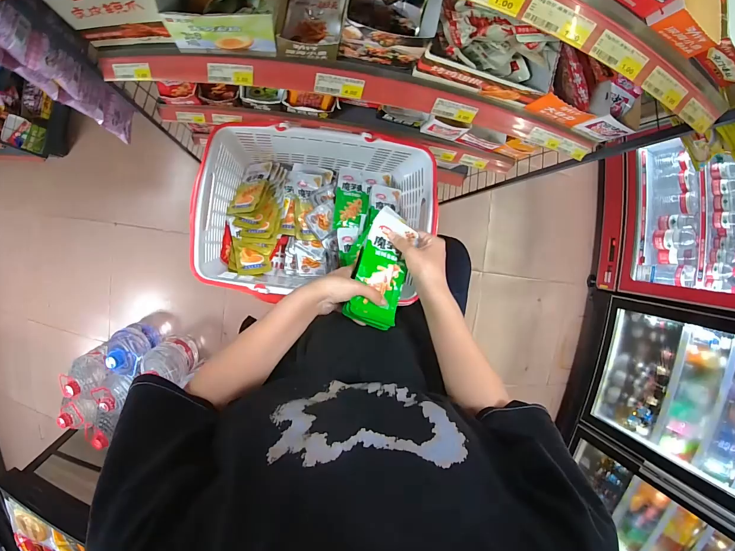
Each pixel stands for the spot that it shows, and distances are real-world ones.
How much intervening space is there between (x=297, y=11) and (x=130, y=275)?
1288 millimetres

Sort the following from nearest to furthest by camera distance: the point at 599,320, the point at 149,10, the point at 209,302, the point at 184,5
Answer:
the point at 149,10 < the point at 184,5 < the point at 209,302 < the point at 599,320

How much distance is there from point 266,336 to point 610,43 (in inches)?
18.00

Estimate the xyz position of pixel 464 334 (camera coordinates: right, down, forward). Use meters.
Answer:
(0.123, 0.074, 0.447)

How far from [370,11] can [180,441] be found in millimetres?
509

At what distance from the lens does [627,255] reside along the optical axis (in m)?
1.432

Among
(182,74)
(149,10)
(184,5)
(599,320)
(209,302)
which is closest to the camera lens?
(149,10)

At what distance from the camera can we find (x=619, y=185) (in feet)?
4.729

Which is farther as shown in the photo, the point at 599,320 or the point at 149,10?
the point at 599,320

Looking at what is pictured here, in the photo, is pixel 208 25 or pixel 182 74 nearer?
pixel 208 25

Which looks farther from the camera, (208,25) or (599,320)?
(599,320)

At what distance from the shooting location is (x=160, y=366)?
1.011 m

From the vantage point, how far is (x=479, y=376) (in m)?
0.417

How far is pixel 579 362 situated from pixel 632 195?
2.831ft

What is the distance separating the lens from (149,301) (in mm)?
1303

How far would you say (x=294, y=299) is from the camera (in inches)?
17.59

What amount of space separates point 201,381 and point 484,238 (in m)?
1.353

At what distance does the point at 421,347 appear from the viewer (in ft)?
1.758

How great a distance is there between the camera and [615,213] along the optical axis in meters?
1.479

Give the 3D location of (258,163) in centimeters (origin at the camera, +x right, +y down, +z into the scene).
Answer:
(-25.3, -26.2, 80.6)

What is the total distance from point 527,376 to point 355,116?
4.992 feet

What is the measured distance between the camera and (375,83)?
0.578 m

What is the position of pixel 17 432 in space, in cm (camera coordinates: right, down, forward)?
(-187.0, 93.9, 116.1)
